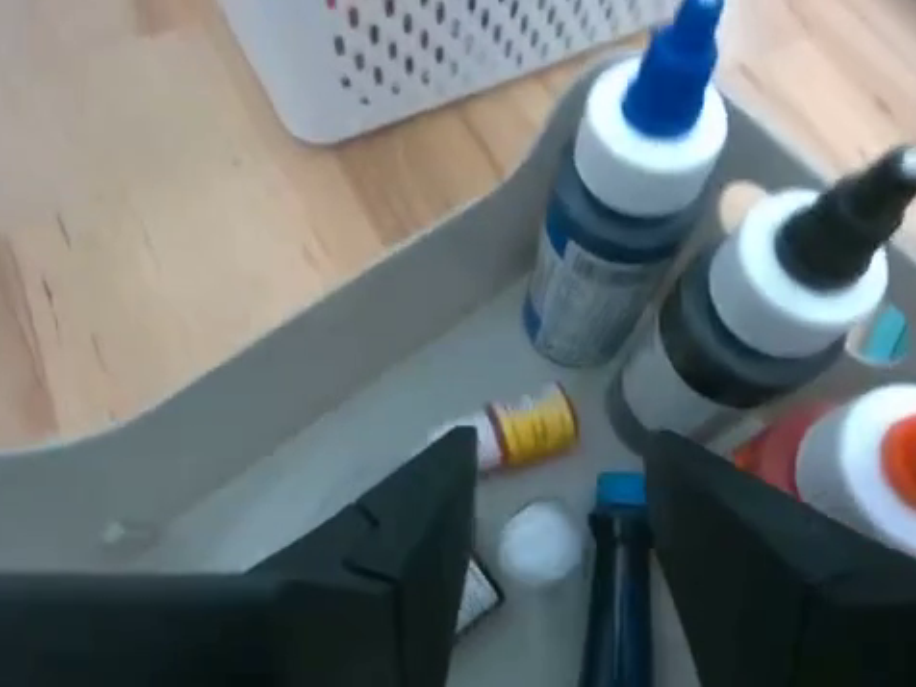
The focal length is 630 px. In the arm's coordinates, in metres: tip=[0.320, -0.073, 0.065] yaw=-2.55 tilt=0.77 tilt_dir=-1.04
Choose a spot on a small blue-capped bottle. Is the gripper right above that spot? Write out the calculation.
Small blue-capped bottle: at (624, 214)
Going straight down, the gripper lands at: (535, 515)
Offset right in the image ≈ 0.012 m
Offset up in the image ≈ 0.051 m
Image right, in the arm's axes = (cos(yaw), sin(yaw)) = (cos(-2.55), sin(-2.55)) = (-0.830, -0.558)
Image up, in the arm's axes = (-sin(yaw), cos(yaw)) = (0.558, -0.830)
Move = offset right × image right + offset up × image up = 0.012 × (-0.830, -0.558) + 0.051 × (0.558, -0.830) = (0.018, -0.049) m
Target = tip + move = (0.320, -0.073) + (0.018, -0.049) = (0.338, -0.122) m
Length of the move = √(0.018² + (-0.049)²) = 0.052 m
Lined up (within 0.02 m)? 0.052 ≥ 0.02, so no
